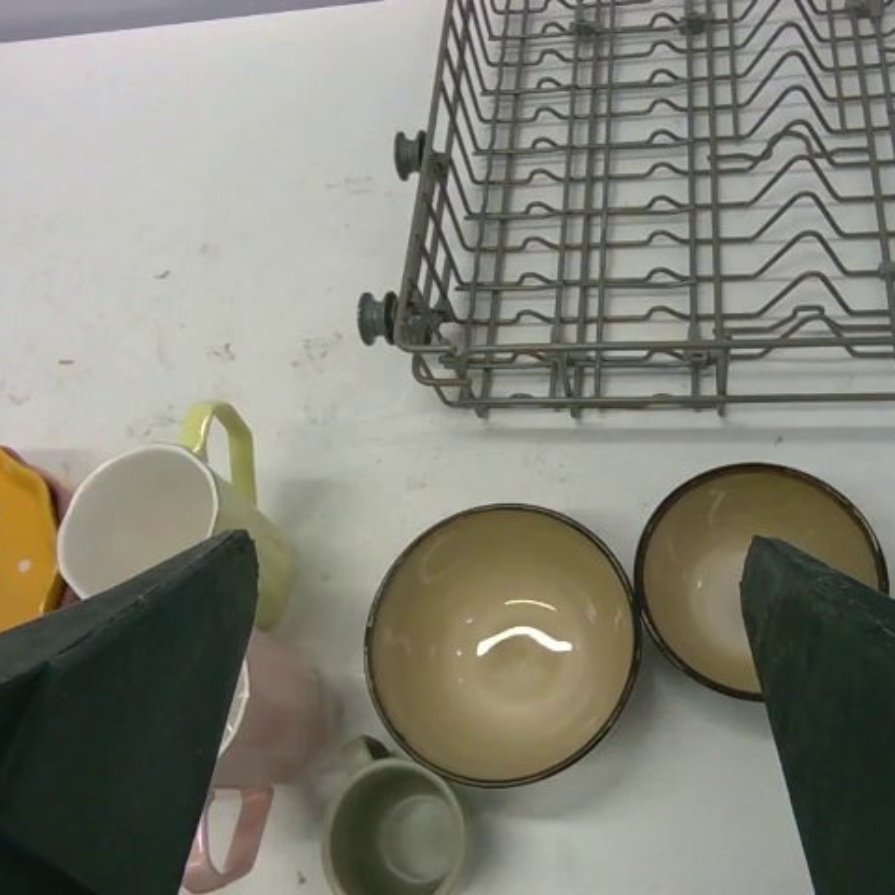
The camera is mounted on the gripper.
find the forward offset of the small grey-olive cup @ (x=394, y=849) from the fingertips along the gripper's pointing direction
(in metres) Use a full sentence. Projected onto the approach axis, the distance from the fingertips to the small grey-olive cup @ (x=394, y=849) comes to 0.022 m.
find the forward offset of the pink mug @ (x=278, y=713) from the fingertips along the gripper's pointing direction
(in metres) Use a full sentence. Projected onto the approach axis, the distance from the fingertips to the pink mug @ (x=278, y=713) comes to 0.061 m.
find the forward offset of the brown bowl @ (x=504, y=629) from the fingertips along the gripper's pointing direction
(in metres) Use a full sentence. Projected onto the approach axis, the distance from the fingertips to the brown bowl @ (x=504, y=629) comes to 0.120 m.
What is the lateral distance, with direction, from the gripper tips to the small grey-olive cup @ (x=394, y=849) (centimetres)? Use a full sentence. I need to move sideways to line up with the small grey-olive cup @ (x=394, y=849), and the move is 5.6 cm to the left.
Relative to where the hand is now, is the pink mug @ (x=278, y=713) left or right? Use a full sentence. In this image, the pink mug @ (x=278, y=713) sits on the gripper's left.
